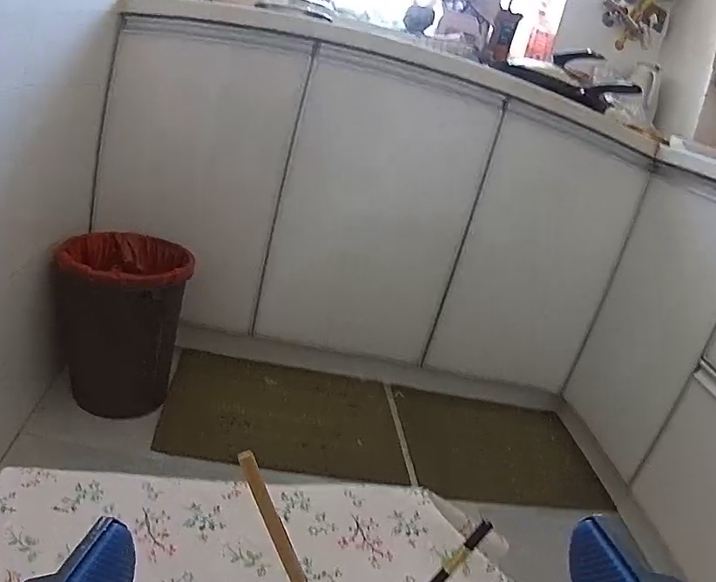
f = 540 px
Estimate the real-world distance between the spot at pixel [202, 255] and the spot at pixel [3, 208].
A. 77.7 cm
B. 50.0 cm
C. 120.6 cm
B
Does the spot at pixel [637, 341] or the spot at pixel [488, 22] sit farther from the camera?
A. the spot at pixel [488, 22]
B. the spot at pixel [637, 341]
A
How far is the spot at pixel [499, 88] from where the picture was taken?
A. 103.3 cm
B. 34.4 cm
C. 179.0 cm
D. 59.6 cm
A
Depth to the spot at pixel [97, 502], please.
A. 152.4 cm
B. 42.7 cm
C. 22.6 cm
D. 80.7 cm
B
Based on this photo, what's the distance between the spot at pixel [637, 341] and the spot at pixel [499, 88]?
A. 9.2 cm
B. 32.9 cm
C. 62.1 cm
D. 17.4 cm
C
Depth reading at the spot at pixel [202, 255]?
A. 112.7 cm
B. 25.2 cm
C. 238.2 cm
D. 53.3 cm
A
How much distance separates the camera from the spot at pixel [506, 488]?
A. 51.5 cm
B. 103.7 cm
B
